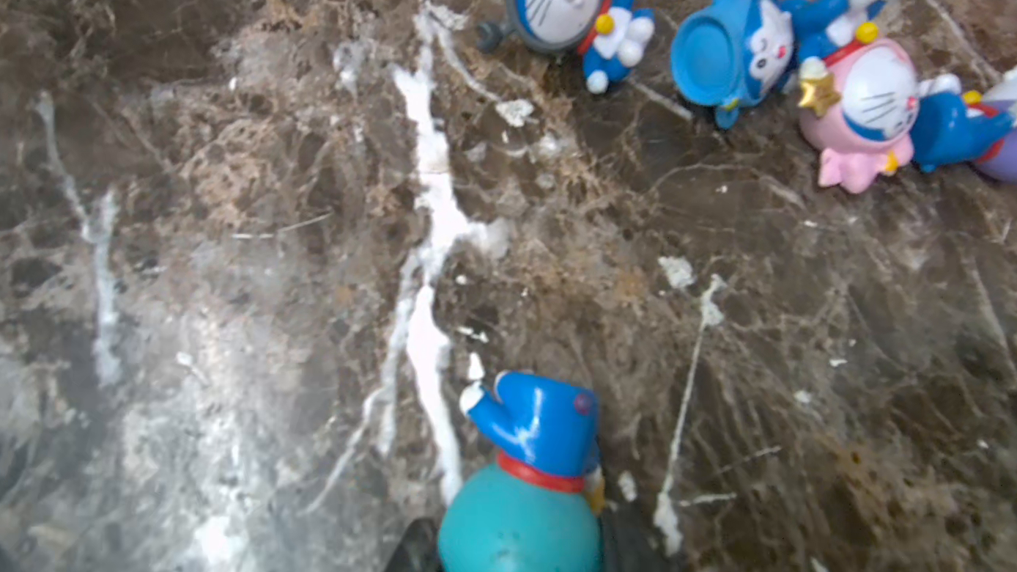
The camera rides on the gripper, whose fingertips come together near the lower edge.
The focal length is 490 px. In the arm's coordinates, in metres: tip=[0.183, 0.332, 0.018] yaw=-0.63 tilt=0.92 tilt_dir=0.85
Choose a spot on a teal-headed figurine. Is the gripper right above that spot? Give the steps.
Teal-headed figurine: at (522, 554)
Spot straight below the gripper: (524, 539)
Offset right in the picture ≈ -0.002 m
Offset up in the picture ≈ -0.002 m
Picture right, in the arm's axes = (cos(yaw), sin(yaw)) = (cos(-0.63), sin(-0.63)) = (0.808, -0.589)
Picture up, in the arm's axes = (-sin(yaw), cos(yaw)) = (0.589, 0.808)
Move = offset right × picture right + offset up × picture up = -0.002 × (0.808, -0.589) + (-0.002) × (0.589, 0.808) = (-0.003, 0.000) m
New position = tip + move = (0.183, 0.332) + (-0.003, 0.000) = (0.180, 0.332) m
Distance to move = √((-0.003)² + 0.000²) = 0.003 m
Lined up (within 0.02 m)? 0.003 < 0.02, so yes
